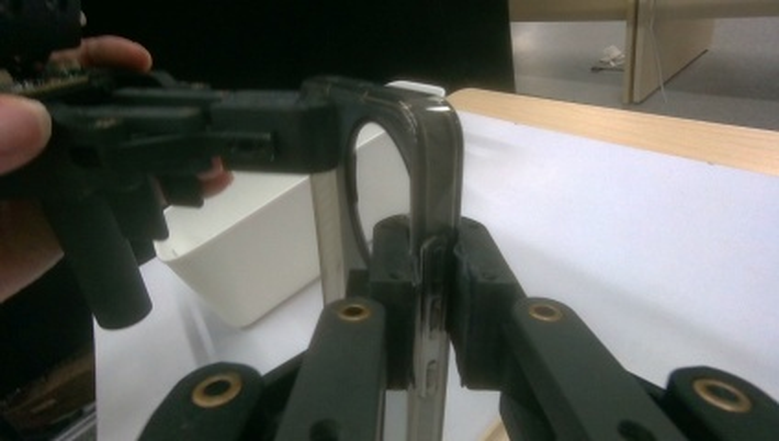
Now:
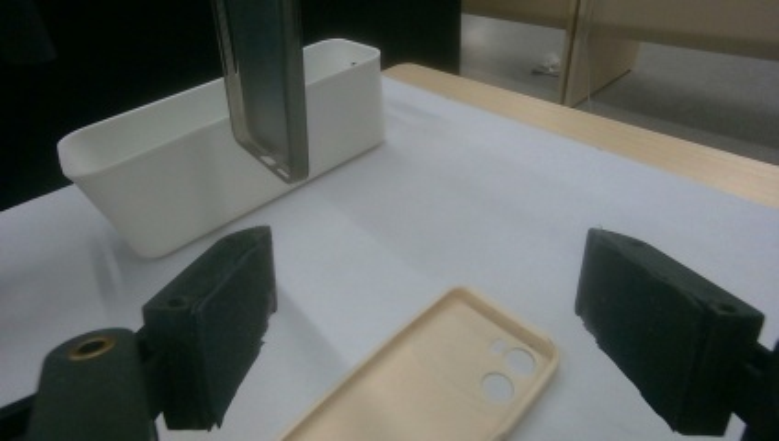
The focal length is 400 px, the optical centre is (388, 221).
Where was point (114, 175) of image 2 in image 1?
[202, 254]
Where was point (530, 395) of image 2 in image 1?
out of view
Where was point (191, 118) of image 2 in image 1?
[265, 181]
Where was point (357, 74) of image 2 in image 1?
hidden
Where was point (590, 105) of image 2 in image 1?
[665, 95]
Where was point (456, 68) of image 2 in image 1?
[512, 81]
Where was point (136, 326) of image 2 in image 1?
hidden
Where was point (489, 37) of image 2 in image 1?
[540, 40]
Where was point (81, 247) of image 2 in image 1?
[176, 316]
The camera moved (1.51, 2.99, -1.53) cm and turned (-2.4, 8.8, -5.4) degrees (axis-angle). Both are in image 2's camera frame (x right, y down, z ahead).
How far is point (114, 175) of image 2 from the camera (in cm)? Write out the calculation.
Same point in image 1: (202, 254)
Lens distortion: small
Without the rotation = (202, 254) rotated by (2.4, -8.8, 5.4) degrees = (120, 217)
Disparity in y = 217 - 175 = 42 px
Pixels from centre = 217 - 221 = -4 px
Depth = (focal length × move down - pixels from centre × move ahead) / disparity = (400 × 2.99 - (-4) × (-1.53)) / 42 = (1196 - 6.12) / 42 = 1189.88 / 42 = 28.3 cm
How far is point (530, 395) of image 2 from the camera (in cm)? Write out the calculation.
Same point in image 1: out of view, so can't triangulate
Depth ≈ 20.7 cm
